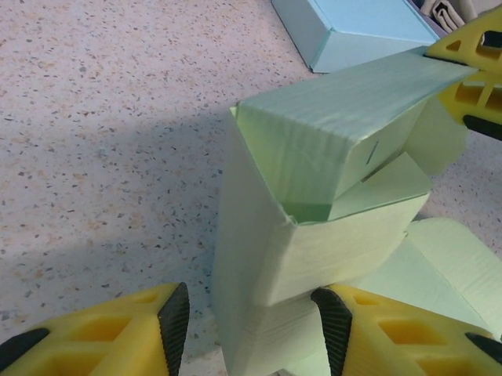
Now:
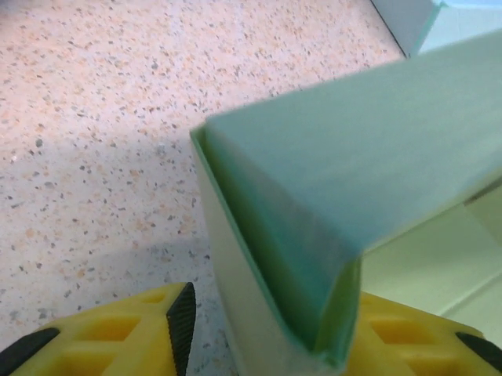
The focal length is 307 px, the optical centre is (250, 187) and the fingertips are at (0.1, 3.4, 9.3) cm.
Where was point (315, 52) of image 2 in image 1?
[234, 60]
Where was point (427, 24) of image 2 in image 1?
[321, 43]
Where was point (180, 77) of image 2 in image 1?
[111, 81]
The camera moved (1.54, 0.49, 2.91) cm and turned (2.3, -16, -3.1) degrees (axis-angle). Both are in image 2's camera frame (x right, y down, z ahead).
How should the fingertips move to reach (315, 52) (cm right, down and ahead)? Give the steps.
Same point in image 1: (234, 60)
Lens distortion: small
Corrected for the turn = (234, 60) rotated by (-2.3, 16, 3.1) degrees = (327, 73)
Parallax in y = 73 - 52 = 21 px
Pixels from centre = 73 - 187 = -114 px
Depth = (focal length × move down - pixels from centre × move ahead) / parallax = (307 × 0.49 - (-114) × 2.91) / 21 = (150.43 - (-331.74)) / 21 = 482.17 / 21 = 23.0 cm
Right of the camera ≈ 4.9 cm
Down from the camera ≈ -10.3 cm
Offset = (right, down, depth) - fingertips = (4.9, -10.3, 23.0) - (0.1, 3.4, 9.3) = (4.8, -13.7, 13.7) cm
Between the fingers? no
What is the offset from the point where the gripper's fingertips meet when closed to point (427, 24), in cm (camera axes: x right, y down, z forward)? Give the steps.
Same point in image 1: (321, 43)
Lens distortion: small
Corrected for the turn = (321, 43) rotated by (-2.3, 16, 3.1) degrees = (426, 49)
Parallax in y = 49 - 24 = 25 px
Pixels from centre = 49 - 187 = -138 px
Depth = (focal length × move down - pixels from centre × move ahead) / parallax = (307 × 0.49 - (-138) × 2.91) / 25 = (150.43 - (-401.58)) / 25 = 552.01 / 25 = 22.1 cm
Right of the camera ≈ 12.9 cm
Down from the camera ≈ -11.9 cm
Offset = (right, down, depth) - fingertips = (12.9, -11.9, 22.1) - (0.1, 3.4, 9.3) = (12.8, -15.3, 12.8) cm
Between the fingers? no
